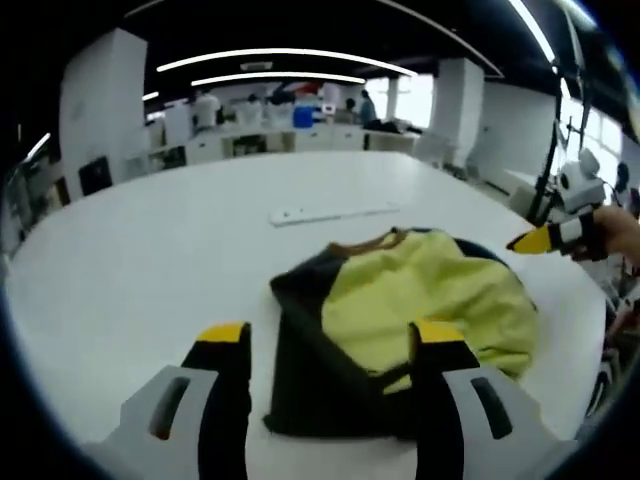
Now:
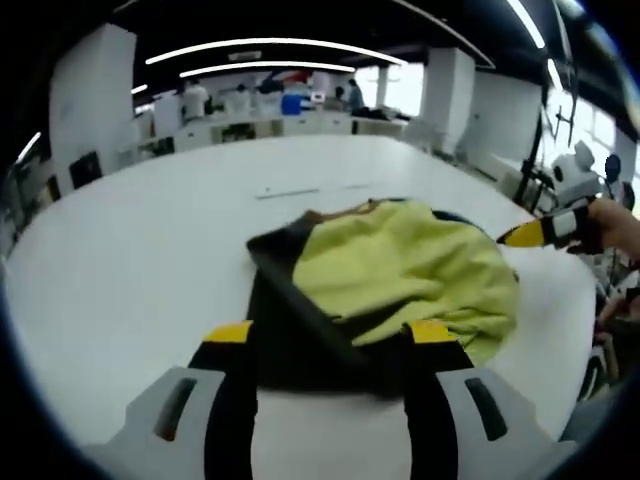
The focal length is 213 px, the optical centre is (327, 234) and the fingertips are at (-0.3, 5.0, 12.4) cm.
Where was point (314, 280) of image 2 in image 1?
[343, 325]
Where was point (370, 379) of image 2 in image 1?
[394, 424]
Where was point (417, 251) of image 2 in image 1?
[445, 290]
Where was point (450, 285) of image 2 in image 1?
[475, 325]
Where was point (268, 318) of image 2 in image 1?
[294, 364]
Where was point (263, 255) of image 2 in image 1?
[289, 297]
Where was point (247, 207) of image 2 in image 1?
[265, 233]
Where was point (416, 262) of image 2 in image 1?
[444, 302]
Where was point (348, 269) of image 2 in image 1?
[376, 311]
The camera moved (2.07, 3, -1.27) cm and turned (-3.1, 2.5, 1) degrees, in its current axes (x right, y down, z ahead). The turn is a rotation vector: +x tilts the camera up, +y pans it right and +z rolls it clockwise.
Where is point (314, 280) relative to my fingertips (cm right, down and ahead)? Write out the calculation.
In image 1: (343, 325)
Lens distortion: too large to triangulate
Estimated depth: about 21.1 cm
Right of the camera = (x - centre x) * depth / focal length = (314 - 327) * 21.1 / 213 = -1.3 cm
Down from the camera = (y - centre y) * depth / focal length = (280 - 234) * 21.1 / 213 = 4.6 cm
From the fingertips = (right, down, depth) - fingertips = (-1.3, 4.6, 21.1) - (-0.3, 5.0, 12.4) = (-1.0, -0.4, 8.7) cm
Between the fingers? no
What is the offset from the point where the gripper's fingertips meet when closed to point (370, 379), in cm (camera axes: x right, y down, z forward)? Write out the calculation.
In image 1: (394, 424)
Lens distortion: too large to triangulate
Estimated depth: about 13.4 cm
Right of the camera: about 3.3 cm
Down from the camera: about 11.1 cm
From the fingertips = (right, down, depth) - fingertips = (3.3, 11.1, 13.4) - (-0.3, 5.0, 12.4) = (3.6, 6.1, 1.0) cm
Between the fingers? no
